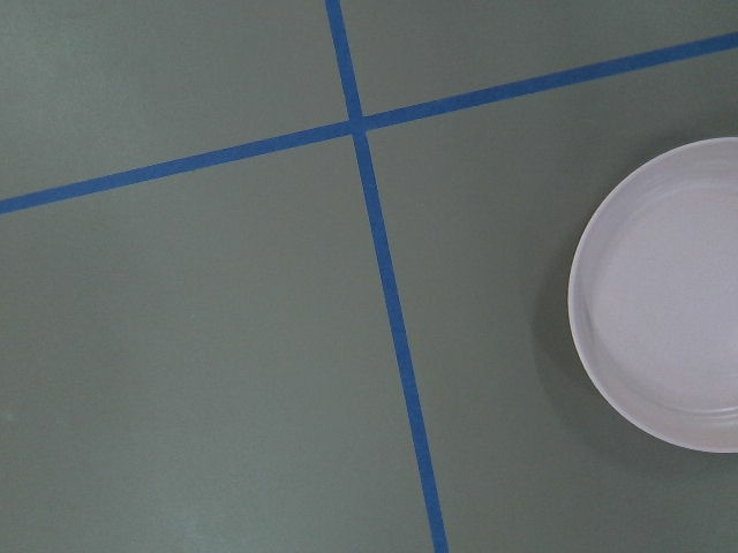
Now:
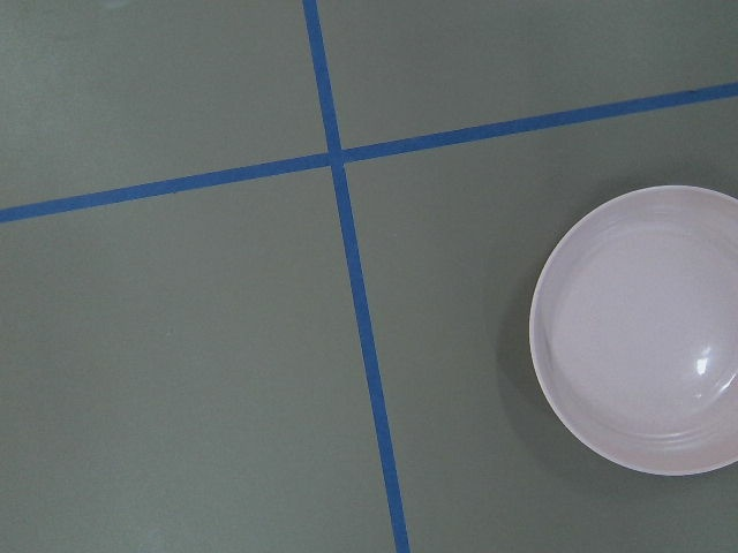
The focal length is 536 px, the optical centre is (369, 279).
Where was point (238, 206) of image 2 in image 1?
[257, 182]
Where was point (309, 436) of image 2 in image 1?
[339, 415]
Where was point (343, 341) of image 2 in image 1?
[370, 318]
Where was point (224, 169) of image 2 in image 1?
[241, 144]
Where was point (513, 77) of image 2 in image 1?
[546, 28]
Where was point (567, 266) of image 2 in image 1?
[609, 232]
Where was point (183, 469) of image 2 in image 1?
[215, 450]
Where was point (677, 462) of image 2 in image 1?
[733, 439]
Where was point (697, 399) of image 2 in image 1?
out of view
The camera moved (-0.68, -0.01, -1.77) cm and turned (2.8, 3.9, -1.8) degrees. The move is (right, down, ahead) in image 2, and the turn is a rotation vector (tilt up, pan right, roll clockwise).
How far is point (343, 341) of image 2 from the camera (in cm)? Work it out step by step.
In image 1: (370, 318)
Lens distortion: small
With the camera's turn undone = (370, 318) rotated by (-2.8, -3.9, 1.8) degrees = (332, 344)
Shift in x = 332 - 343 = -11 px
Pixels from centre = 332 - 369 = -37 px
Depth = (focal length × move right - pixels from centre × move ahead) / shift = (536 × (-0.68) - (-37) × (-1.77)) / (-11) = (-364.48 - 65.49) / (-11) = -429.97 / (-11) = 39.1 cm
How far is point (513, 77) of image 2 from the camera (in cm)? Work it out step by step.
In image 1: (546, 28)
Lens distortion: small
With the camera's turn undone = (546, 28) rotated by (-2.8, -3.9, 1.8) degrees = (510, 69)
Shift in y = 69 - 77 = -8 px, too small to triangulate
Estimated depth ≈ 39.6 cm
